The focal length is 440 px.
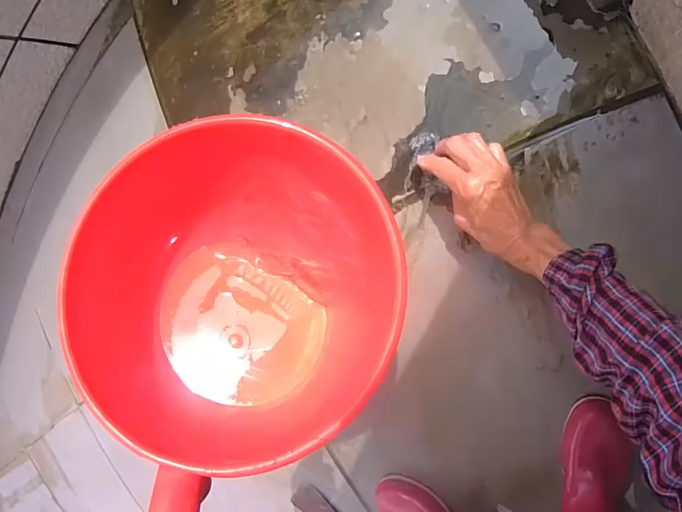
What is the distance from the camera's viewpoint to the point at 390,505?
506 mm

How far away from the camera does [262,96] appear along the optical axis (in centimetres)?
52.5

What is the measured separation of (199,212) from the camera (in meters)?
0.315

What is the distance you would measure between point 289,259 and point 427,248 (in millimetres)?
199

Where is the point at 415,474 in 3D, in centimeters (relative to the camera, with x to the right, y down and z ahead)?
(9.1, 28.8, 52.3)

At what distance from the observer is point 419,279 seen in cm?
49.2

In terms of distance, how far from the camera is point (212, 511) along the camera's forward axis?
0.657 metres

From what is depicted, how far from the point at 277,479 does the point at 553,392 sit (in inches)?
17.08

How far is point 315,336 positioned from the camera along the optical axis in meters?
0.330

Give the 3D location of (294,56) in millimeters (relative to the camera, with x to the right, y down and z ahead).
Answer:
(-67, -246, 502)

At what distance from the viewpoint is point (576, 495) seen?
0.379m

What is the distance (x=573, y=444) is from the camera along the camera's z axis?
0.409 m

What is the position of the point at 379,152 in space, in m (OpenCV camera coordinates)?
(0.040, -0.117, 0.485)

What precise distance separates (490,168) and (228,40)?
0.395m

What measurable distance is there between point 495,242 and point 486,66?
204mm

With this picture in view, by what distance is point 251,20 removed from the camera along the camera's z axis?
51.4cm
